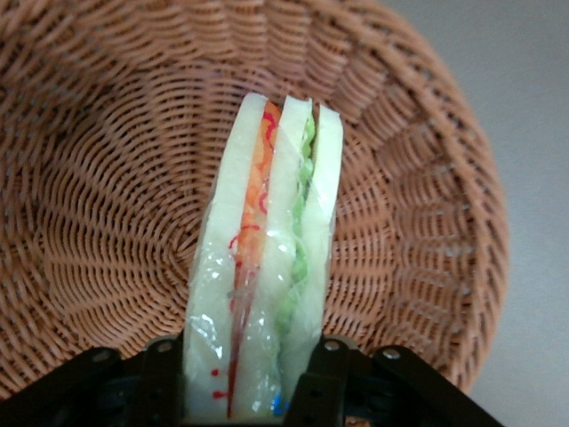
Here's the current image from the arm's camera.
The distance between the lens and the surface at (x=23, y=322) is 208 millimeters.
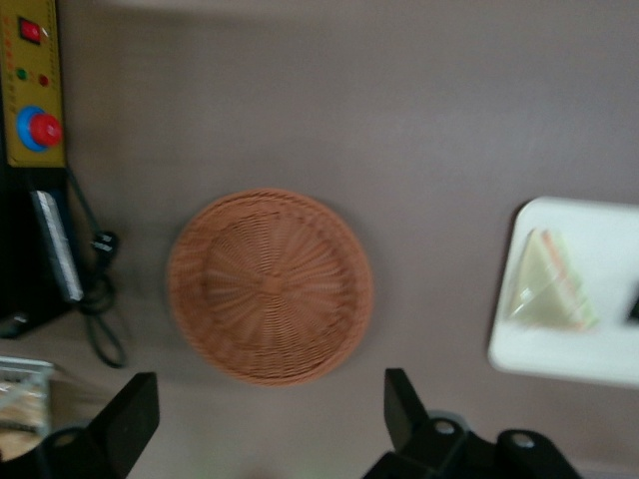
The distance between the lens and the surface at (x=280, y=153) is 566 millimeters.
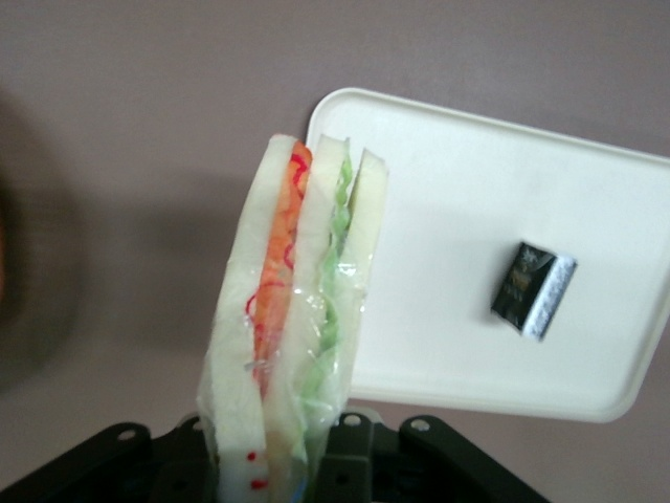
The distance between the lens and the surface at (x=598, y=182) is 367 millimeters.
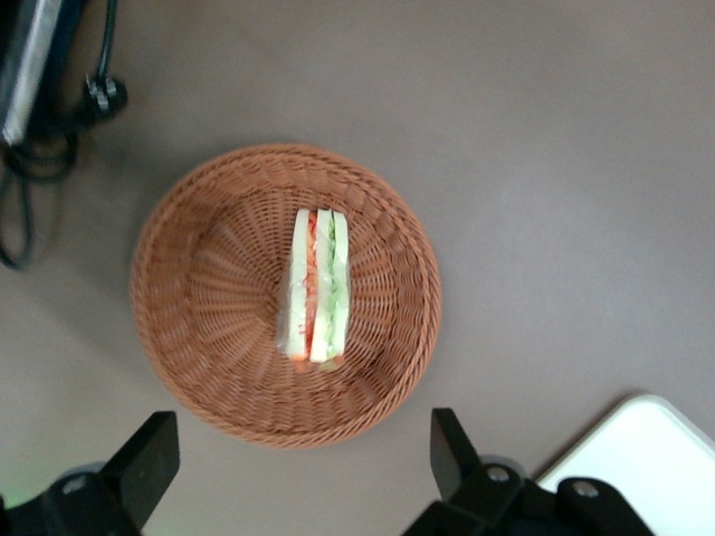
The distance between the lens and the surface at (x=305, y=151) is 387 millimeters.
